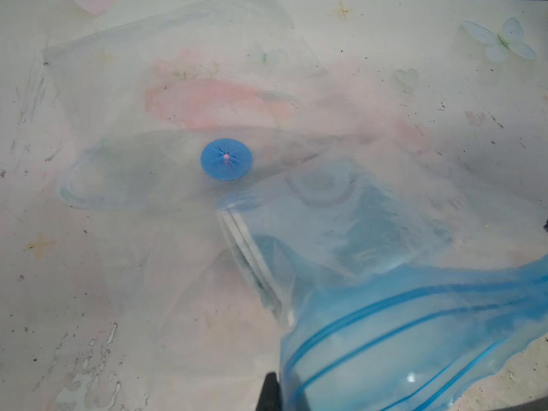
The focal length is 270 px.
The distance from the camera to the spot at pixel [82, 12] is 357 mm.
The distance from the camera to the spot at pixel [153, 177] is 288 mm.
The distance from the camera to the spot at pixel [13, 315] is 233 mm.
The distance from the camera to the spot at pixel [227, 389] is 228 mm.
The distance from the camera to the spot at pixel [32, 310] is 236 mm.
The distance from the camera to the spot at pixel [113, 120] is 307 mm.
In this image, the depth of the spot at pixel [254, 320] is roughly 249 mm.
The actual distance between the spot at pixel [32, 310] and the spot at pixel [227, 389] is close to 178 mm.
